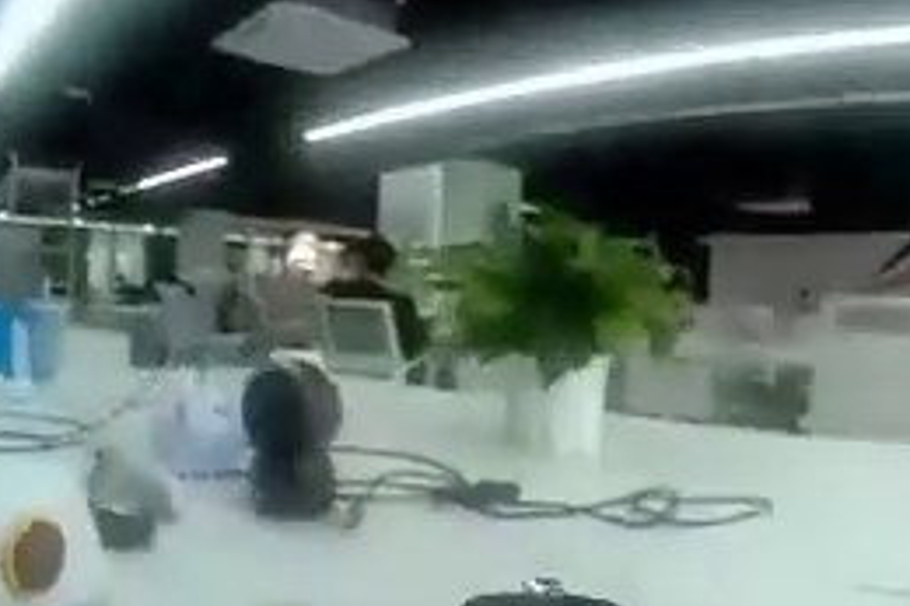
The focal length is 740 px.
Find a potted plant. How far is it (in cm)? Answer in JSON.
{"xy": [561, 292], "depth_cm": 91.2}
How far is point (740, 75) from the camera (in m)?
4.590
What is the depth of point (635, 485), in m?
0.812
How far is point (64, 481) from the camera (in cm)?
59.0
